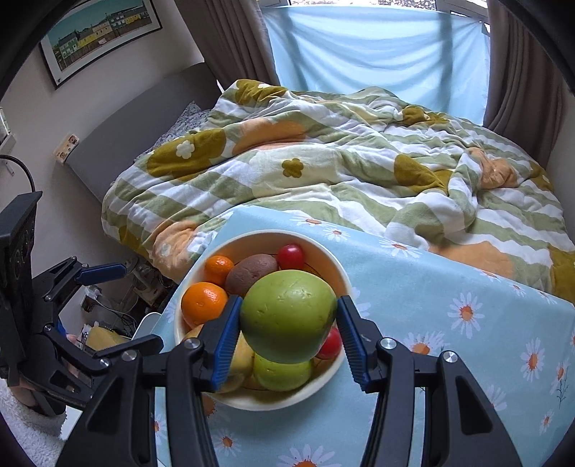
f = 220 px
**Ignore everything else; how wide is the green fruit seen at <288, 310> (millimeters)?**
Probably around 45 millimeters.

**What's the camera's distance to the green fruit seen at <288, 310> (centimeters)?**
It's roughly 9 centimeters from the lens.

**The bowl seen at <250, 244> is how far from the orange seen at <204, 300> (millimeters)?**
About 92 millimeters apart.

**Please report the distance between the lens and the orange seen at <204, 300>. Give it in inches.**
The camera is 8 inches from the orange seen at <204, 300>.

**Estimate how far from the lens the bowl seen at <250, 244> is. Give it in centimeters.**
The depth is 27 centimeters.

